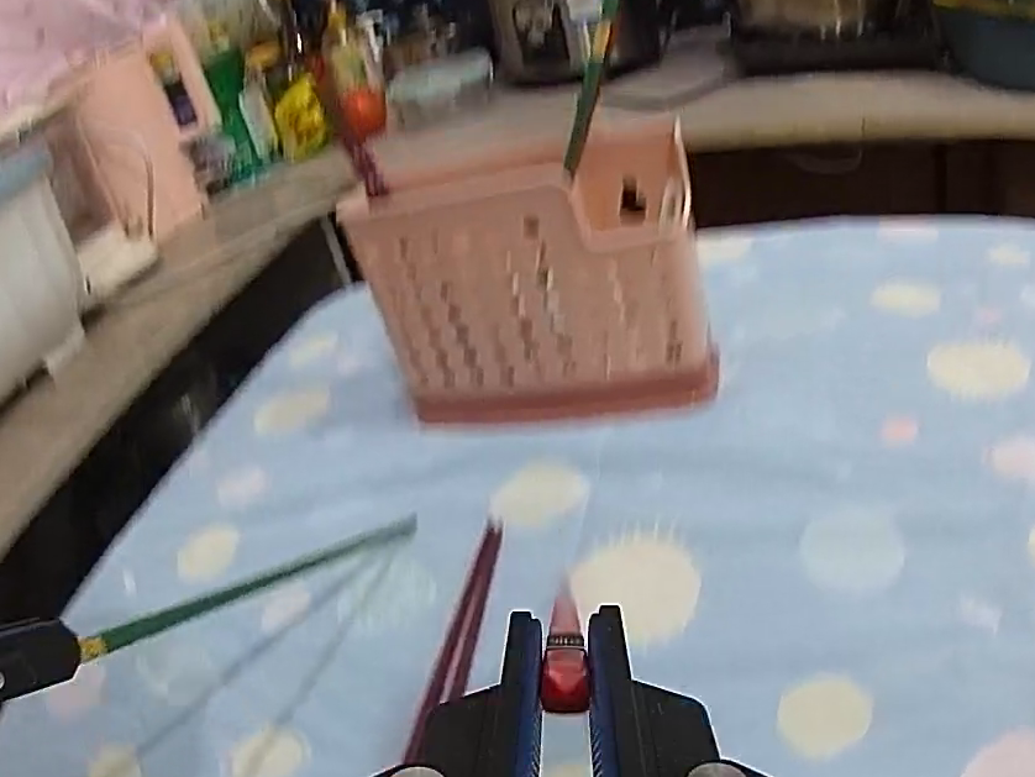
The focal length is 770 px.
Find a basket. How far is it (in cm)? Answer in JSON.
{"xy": [532, 295], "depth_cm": 39.4}
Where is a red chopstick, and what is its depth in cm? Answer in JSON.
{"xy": [463, 630], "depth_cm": 33.1}
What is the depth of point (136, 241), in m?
0.728
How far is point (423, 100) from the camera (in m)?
0.950
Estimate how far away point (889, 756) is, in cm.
23.6
